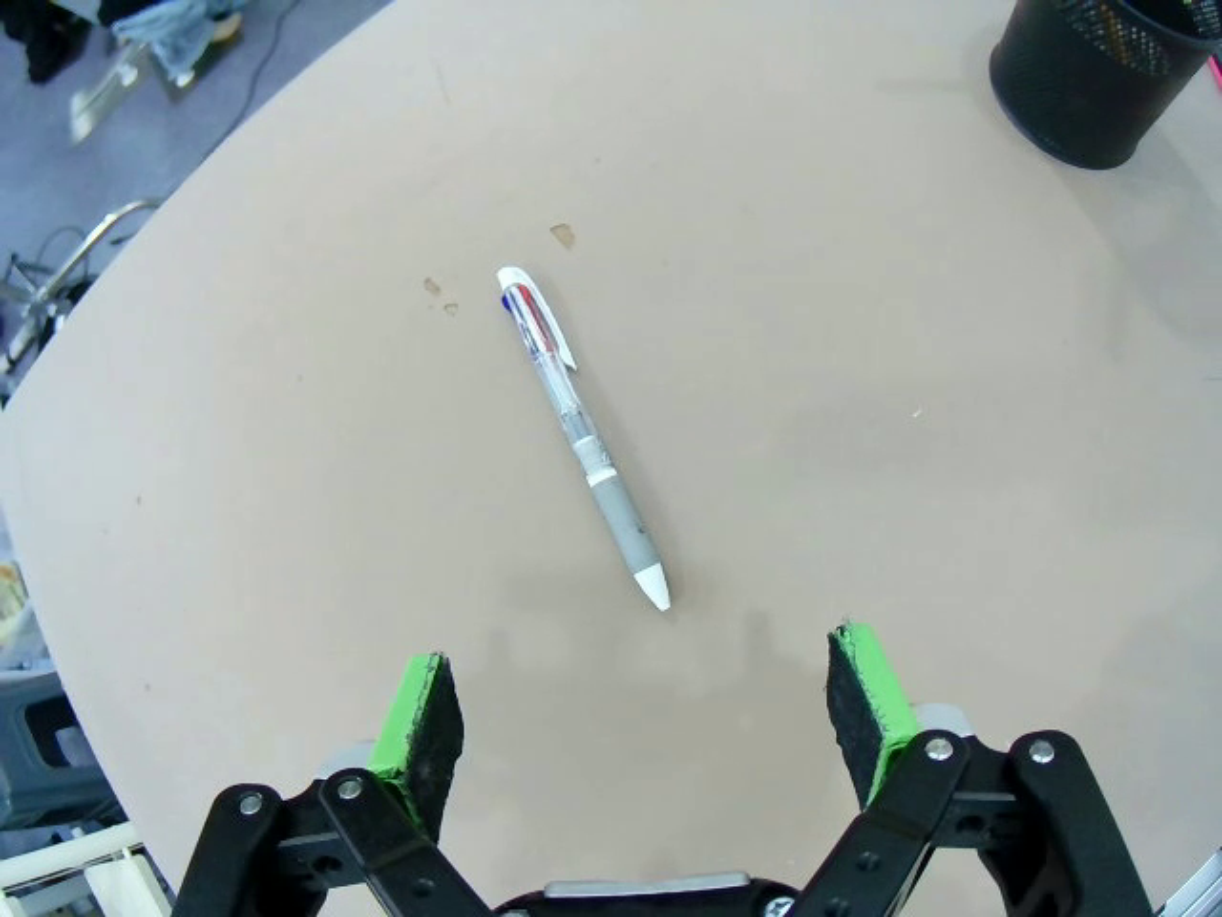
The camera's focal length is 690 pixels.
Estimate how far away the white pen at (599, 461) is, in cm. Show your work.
Actual span ≈ 14.2 cm
Opposite edges: (509, 268), (667, 608)
Span in pixels = √((667 - 509)² + (608 - 268)²) = 375 px
Depth = focal length × actual span / span in pixels = 690 × 14.2 / 375 = 26.1 cm
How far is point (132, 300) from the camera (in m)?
0.306
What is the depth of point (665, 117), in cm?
26.4
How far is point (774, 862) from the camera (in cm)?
22.8
